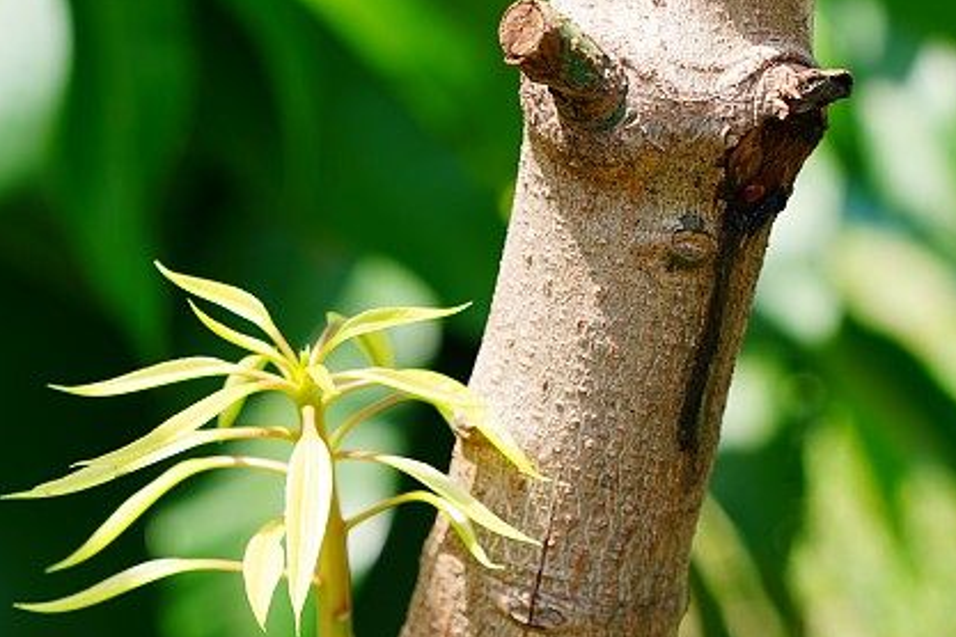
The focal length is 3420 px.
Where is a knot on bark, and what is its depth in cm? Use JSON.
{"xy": [778, 138], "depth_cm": 57.6}
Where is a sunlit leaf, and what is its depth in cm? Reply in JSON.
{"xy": [147, 445], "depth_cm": 58.4}
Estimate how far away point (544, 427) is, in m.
0.60
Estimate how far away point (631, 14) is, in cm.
58.6
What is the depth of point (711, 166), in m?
0.58
